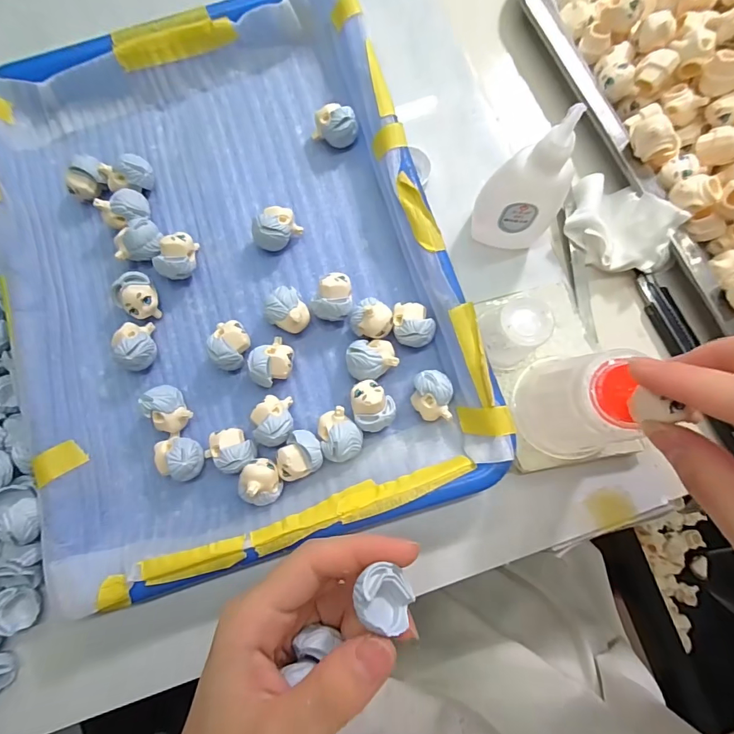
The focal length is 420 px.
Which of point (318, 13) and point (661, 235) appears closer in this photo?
point (661, 235)

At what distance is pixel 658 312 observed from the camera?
26.7 cm

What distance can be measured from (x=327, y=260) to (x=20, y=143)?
0.215m

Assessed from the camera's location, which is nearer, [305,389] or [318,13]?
[305,389]

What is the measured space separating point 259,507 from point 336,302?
0.403 ft

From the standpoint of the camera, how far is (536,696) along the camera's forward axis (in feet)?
0.889

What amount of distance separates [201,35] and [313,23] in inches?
2.93

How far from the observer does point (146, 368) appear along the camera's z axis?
0.251m

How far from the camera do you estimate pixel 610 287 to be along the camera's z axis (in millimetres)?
275

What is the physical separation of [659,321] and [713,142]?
104 mm

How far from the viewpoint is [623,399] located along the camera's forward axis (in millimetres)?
187

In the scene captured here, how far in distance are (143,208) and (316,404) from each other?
16.2cm

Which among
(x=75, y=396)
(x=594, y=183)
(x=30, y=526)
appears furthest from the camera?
(x=594, y=183)

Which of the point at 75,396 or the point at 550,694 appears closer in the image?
the point at 75,396

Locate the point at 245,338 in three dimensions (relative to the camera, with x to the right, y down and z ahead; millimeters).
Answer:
(-71, -16, 242)

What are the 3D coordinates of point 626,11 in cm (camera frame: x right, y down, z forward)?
(15.7, -21.6, 26.5)

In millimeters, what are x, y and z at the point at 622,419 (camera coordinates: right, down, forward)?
(109, 23, 187)

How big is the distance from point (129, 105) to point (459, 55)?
23.1 centimetres

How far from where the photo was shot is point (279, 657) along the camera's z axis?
6.93 inches

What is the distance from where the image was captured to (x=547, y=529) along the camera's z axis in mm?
247

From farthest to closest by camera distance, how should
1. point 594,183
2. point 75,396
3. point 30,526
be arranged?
point 594,183 > point 75,396 > point 30,526

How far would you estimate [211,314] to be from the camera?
0.257m

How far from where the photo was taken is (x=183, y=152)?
0.902 feet
